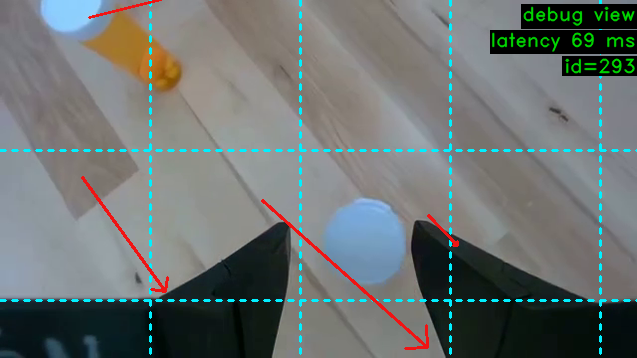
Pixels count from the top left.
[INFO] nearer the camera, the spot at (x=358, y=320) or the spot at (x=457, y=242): spot at (x=457, y=242)
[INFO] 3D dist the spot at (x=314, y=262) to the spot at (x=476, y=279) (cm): 10.1
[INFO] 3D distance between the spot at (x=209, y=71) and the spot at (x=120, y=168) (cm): 7.3
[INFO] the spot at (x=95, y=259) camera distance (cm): 17.4
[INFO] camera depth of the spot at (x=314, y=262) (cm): 16.1
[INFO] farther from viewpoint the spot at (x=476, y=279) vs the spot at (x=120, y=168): spot at (x=120, y=168)
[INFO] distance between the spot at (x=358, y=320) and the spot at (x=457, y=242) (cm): 8.7
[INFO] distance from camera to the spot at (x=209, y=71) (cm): 17.9
